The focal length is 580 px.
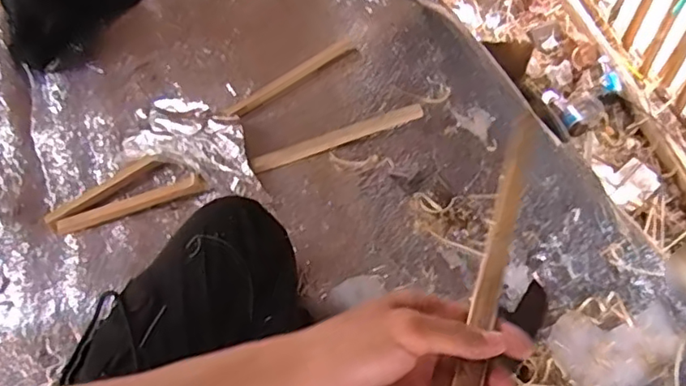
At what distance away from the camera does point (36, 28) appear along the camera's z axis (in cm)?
94.0

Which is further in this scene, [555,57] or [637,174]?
[555,57]

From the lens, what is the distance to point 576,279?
709mm

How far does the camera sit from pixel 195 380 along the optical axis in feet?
1.156

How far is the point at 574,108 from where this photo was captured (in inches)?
67.37

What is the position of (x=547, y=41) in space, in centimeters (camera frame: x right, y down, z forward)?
(69.4, -51.2, 195.3)

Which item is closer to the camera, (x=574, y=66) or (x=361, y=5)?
(x=361, y=5)

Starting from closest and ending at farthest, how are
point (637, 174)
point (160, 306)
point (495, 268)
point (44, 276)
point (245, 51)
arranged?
point (495, 268)
point (160, 306)
point (44, 276)
point (245, 51)
point (637, 174)

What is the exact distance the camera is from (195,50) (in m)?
0.938

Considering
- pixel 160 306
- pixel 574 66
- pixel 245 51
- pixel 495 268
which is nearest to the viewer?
pixel 495 268

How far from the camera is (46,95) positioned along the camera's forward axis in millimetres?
893

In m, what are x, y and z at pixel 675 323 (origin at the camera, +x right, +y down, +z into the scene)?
(0.395, 0.154, 0.684)

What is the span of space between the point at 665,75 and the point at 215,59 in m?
1.443

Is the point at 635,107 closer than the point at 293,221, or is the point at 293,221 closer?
the point at 293,221

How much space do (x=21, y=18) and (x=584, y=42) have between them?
1565 millimetres

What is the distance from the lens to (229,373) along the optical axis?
0.348 m

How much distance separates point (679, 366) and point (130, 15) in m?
0.971

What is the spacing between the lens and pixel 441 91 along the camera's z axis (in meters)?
0.867

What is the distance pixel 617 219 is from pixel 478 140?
0.692ft

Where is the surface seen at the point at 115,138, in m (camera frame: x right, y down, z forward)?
(-0.332, -0.080, 0.843)

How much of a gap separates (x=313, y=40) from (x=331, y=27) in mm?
47

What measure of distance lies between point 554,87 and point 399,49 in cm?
103.9

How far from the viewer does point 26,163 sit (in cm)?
83.1
